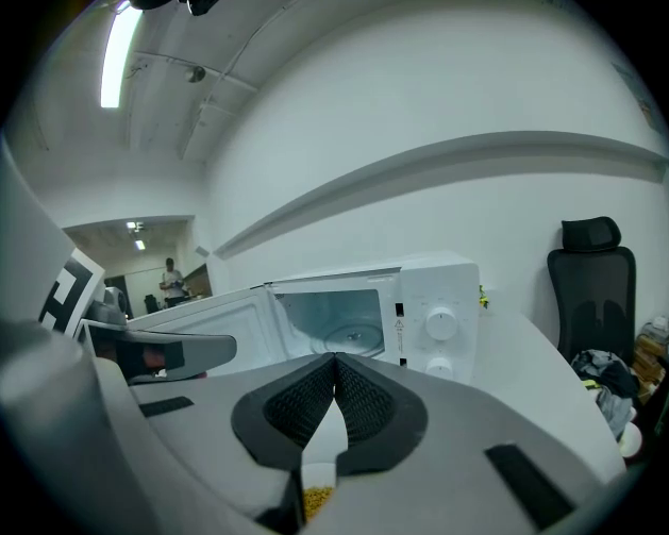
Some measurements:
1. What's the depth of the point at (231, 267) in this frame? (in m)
2.097 m
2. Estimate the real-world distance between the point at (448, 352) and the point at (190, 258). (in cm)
455.7 cm
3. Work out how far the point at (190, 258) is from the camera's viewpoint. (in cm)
304.8 cm
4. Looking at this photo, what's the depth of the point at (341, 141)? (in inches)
31.6 in
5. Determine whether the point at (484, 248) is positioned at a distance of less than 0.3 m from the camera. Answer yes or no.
No
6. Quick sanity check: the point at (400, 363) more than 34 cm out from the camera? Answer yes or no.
No
